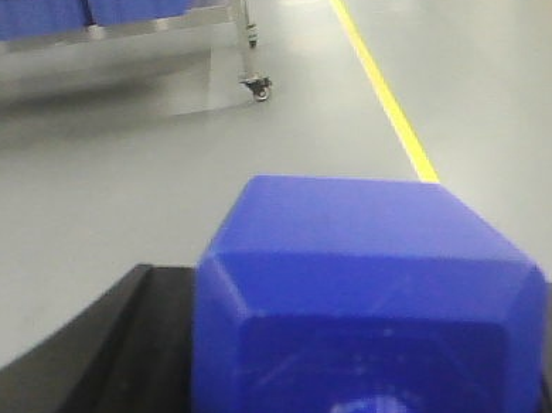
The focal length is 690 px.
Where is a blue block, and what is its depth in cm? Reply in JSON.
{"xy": [368, 318], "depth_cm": 7.5}
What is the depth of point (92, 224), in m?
2.064
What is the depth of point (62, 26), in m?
2.412
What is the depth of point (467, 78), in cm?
263.0
